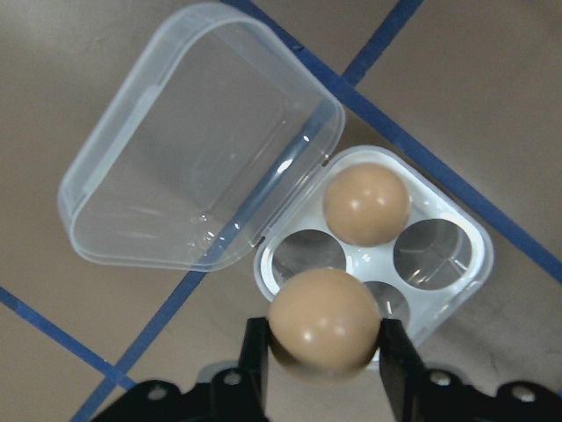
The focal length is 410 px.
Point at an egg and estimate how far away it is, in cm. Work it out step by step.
Location: (365, 204)
Edge pixels: (322, 205), (409, 205)
Span in the image = 409 − 322 = 87 px
Physical span ≈ 4.3 cm
Depth = focal length × physical span ÷ span in the image = 410 × 4.3 ÷ 87 = 20.3 cm
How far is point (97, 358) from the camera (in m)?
0.286
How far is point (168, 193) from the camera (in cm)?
25.2
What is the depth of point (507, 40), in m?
0.226
